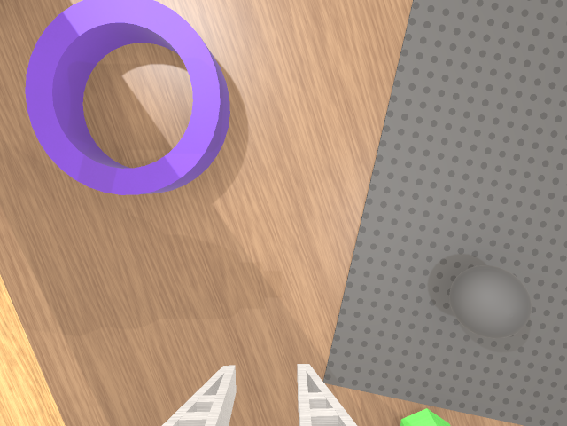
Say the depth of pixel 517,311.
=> Approximately 155 mm
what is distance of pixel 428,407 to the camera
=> Approximately 205 mm
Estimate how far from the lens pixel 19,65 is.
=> Approximately 200 mm
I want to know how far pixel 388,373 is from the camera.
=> Approximately 202 mm
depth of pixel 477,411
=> Approximately 201 mm
